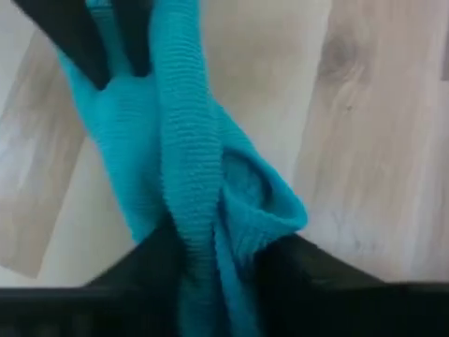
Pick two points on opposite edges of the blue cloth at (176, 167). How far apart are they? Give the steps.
Physical span ≈ 4.5 cm
Edge pixels: (117, 197), (244, 134)
Apparent span = √((244 − 117)² + (197 − 134)²) = 142 px
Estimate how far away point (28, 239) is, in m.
0.115
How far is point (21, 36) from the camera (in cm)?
13.2
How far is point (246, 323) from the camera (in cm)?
8.1
